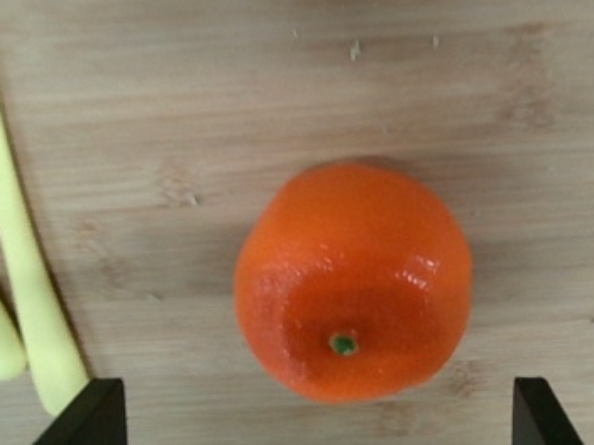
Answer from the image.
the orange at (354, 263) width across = 69mm.
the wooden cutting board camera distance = 212mm.
